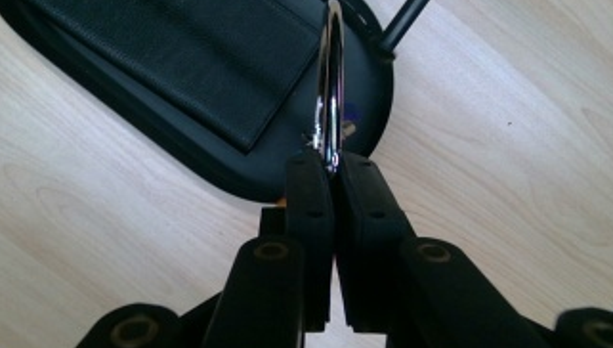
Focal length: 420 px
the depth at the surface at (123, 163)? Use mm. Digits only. 298
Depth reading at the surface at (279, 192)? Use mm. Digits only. 301
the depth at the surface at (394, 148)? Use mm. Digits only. 299
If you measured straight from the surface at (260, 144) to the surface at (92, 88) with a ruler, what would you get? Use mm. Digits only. 126
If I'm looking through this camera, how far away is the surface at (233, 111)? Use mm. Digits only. 292
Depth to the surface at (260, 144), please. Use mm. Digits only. 295
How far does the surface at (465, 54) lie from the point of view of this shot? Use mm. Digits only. 291
